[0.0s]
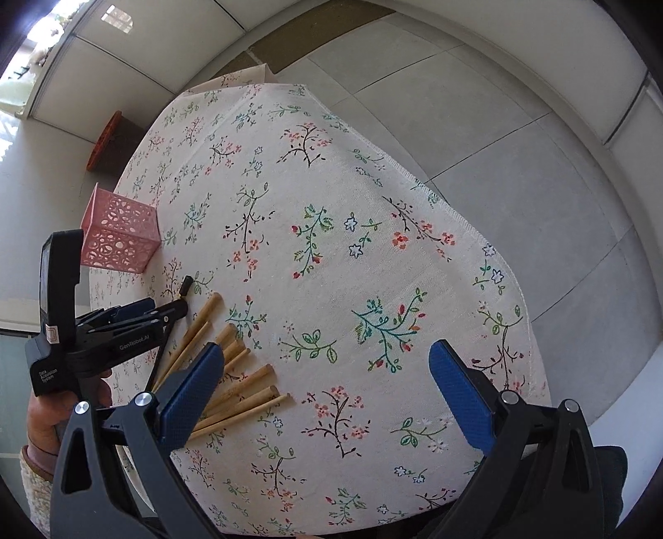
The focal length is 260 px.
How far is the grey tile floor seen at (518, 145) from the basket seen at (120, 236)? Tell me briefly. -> 64.2 cm
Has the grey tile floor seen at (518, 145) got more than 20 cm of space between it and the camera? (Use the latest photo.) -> Yep
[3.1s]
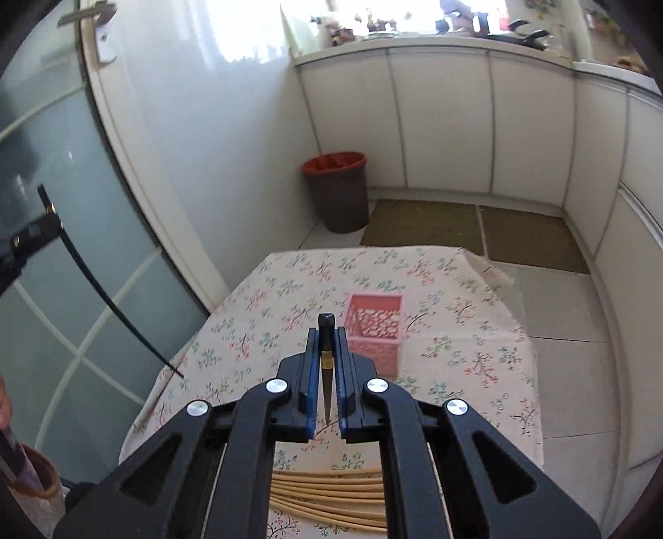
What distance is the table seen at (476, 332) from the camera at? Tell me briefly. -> Roughly 36.4 cm.
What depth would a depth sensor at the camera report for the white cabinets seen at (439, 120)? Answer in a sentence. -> It's about 82.4 cm away.
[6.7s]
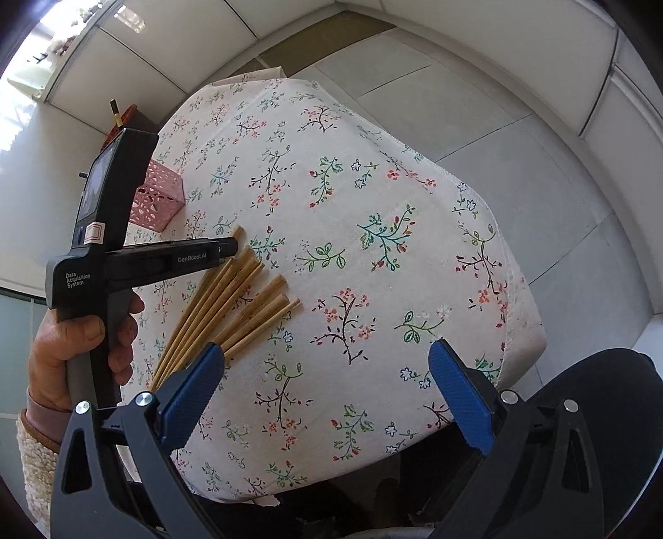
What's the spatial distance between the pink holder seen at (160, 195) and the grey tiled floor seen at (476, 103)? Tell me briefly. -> About 67.4 cm, straight-line.
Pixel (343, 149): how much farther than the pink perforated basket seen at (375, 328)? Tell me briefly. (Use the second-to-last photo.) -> Estimated 74.3 cm.
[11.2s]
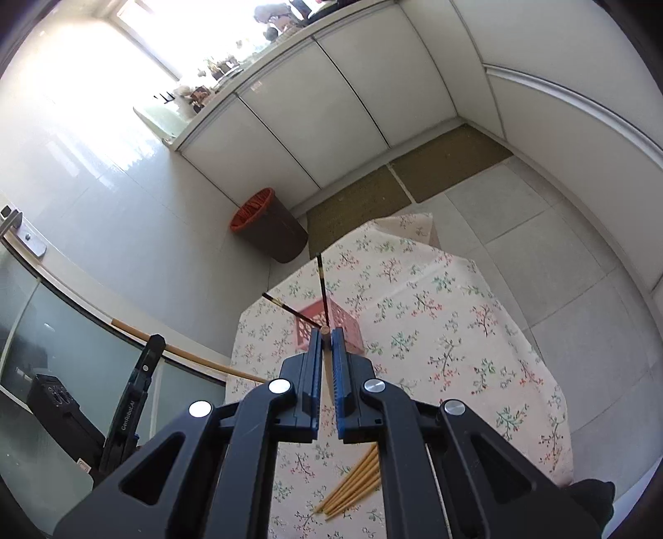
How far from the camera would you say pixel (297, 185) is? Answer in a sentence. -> I'd say 122.1 cm.
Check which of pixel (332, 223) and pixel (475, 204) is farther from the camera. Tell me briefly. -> Pixel (332, 223), by depth.
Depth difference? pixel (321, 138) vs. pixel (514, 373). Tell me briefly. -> Looks like 78.1 cm.
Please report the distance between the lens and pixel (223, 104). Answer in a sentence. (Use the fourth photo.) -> I'd estimate 86.2 cm.
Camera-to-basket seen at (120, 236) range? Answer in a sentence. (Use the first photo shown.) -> The basket seen at (120, 236) sits about 21.5 cm away.
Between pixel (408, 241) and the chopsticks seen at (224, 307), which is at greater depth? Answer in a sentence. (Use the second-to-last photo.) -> The more distant is the chopsticks seen at (224, 307).
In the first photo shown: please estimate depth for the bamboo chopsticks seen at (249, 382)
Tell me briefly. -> 18.6 cm or so.
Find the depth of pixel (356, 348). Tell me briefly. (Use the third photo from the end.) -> Close to 29.3 cm.
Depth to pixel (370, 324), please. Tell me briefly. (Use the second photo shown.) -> Estimated at 34.4 cm.
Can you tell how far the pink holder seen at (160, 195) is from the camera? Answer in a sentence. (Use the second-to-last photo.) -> It's 27.1 cm away.
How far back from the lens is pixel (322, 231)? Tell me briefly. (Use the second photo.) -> Roughly 115.3 cm.
